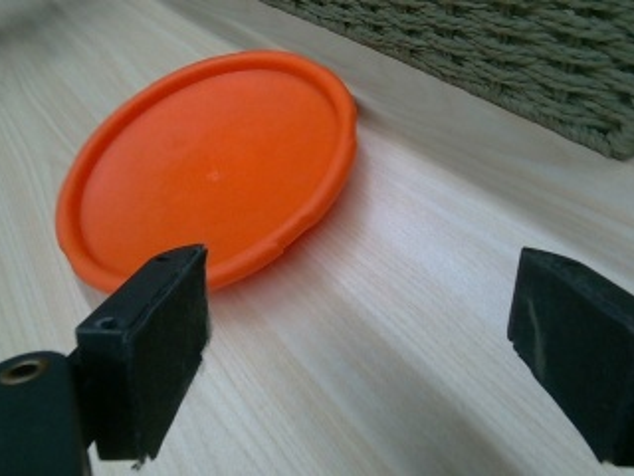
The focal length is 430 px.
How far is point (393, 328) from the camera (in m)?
0.156
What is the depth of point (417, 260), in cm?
16.7
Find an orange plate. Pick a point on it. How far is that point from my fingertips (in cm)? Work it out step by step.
Where the fingertips would meet: at (350, 263), depth: about 11.2 cm
Orange plate: at (212, 165), depth: about 21.8 cm
Ahead = object depth - fingertip depth = 21.8 - 11.2 = 10.6 cm
Right of the fingertips: about -6.1 cm
Down from the fingertips: about -4.3 cm
Straight-line distance = sqrt(ahead^2 + right^2 + down^2) = sqrt(10.6^2 + (-6.1)^2 + (-4.3)^2) = 13.0 cm
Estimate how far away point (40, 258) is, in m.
0.226
